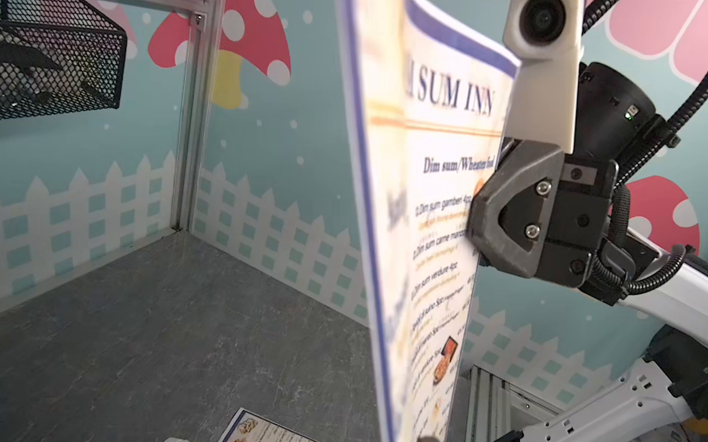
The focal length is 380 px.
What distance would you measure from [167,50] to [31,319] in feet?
1.491

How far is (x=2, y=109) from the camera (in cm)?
38.5

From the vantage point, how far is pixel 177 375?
1.923 feet

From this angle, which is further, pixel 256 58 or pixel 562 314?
pixel 256 58

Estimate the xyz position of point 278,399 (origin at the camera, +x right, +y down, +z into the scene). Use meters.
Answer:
(-0.114, 0.265, 0.594)

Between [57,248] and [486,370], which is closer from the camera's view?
[57,248]

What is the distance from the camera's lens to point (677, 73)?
1.693ft

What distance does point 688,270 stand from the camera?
309 millimetres

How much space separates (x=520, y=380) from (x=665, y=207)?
428mm

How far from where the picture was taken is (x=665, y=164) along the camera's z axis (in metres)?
0.554

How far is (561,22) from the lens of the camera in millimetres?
175

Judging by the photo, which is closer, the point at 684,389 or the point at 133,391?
the point at 684,389

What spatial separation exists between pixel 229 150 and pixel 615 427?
2.666 ft

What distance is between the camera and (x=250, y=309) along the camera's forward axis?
0.747 m

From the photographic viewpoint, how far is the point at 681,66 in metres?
0.512

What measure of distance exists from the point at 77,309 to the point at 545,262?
2.279 ft

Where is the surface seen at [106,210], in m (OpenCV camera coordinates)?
(-0.435, -0.012, 0.755)

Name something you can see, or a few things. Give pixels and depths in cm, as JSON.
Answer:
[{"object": "sheet", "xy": [423, 220], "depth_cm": 10.9}]
